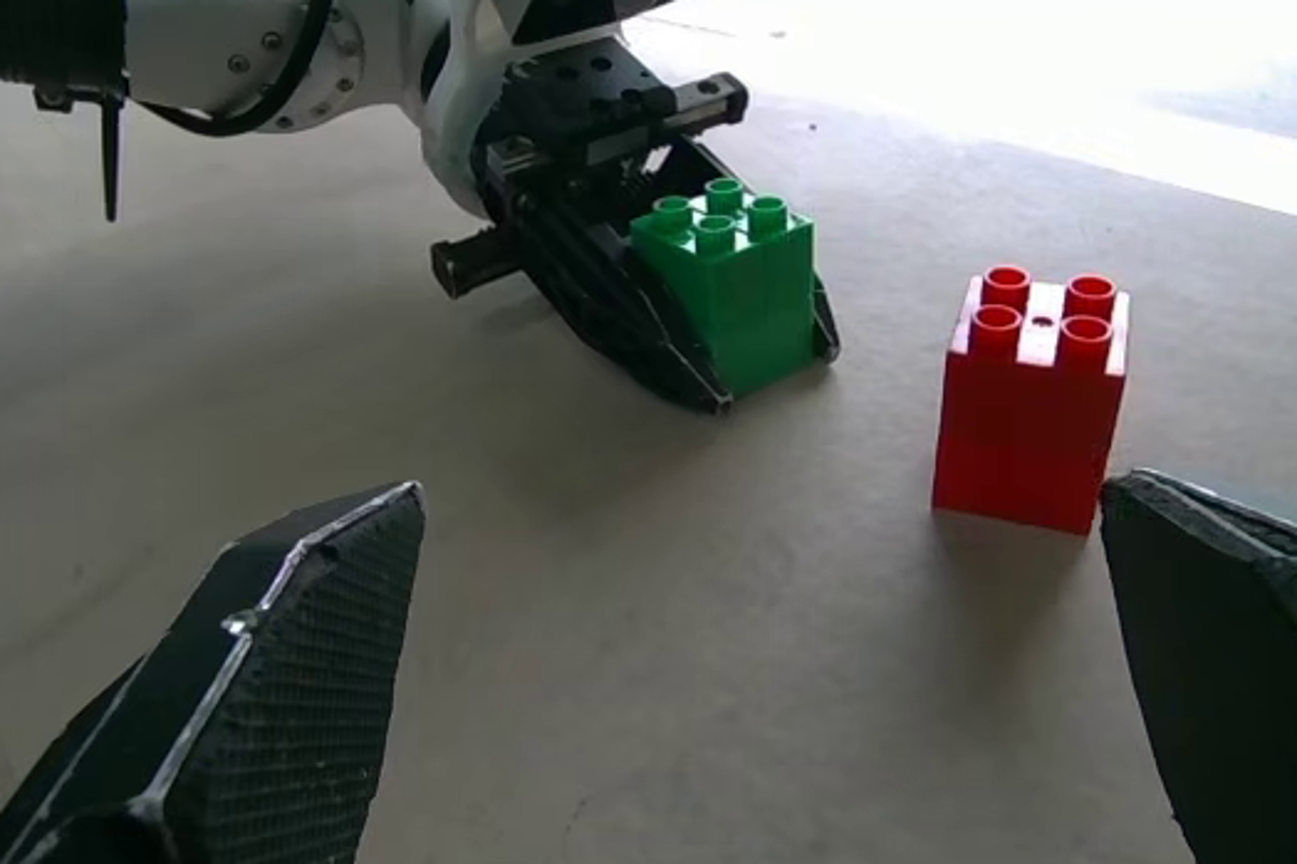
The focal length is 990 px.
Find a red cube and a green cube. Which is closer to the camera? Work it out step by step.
Red cube: at (1033, 375), depth ≈ 17.3 cm
Green cube: at (731, 251), depth ≈ 22.0 cm
Depths: 17.3 < 22.0
Answer: red cube
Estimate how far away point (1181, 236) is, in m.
0.271
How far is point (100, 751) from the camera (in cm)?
6.0
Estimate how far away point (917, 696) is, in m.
0.158
